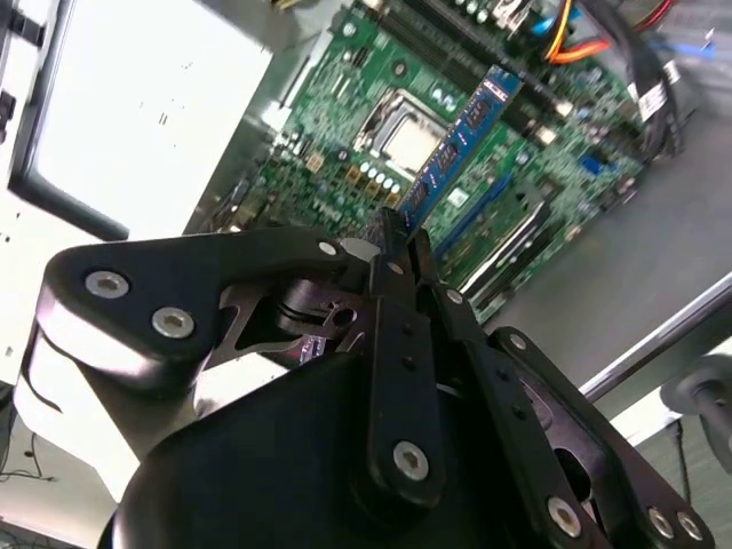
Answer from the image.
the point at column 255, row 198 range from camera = 37.3 cm
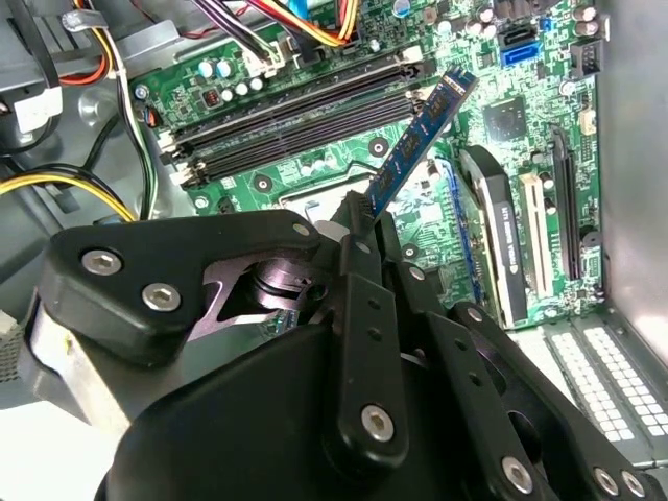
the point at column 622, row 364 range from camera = 25.6 cm
